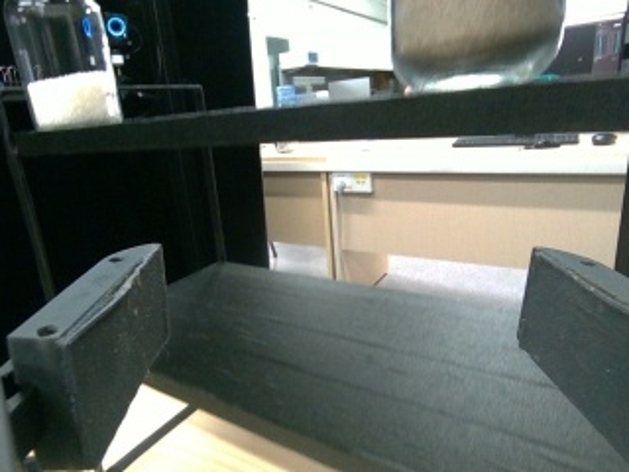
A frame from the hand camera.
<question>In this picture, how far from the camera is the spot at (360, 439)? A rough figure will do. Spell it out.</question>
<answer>two hundred two millimetres</answer>
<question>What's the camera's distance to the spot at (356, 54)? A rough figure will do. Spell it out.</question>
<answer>five thousand two hundred ninety-four millimetres</answer>
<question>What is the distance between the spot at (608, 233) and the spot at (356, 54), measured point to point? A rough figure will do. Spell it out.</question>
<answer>four thousand six hundred fifty-six millimetres</answer>
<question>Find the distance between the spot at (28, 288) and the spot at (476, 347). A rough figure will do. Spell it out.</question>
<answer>one thousand two hundred fifty-six millimetres</answer>
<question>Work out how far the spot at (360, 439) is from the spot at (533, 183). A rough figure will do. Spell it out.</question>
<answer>one thousand two hundred eighty-one millimetres</answer>
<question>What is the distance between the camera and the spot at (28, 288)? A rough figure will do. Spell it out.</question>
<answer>one thousand one hundred fifty millimetres</answer>
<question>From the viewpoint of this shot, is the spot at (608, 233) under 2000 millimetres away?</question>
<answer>yes</answer>
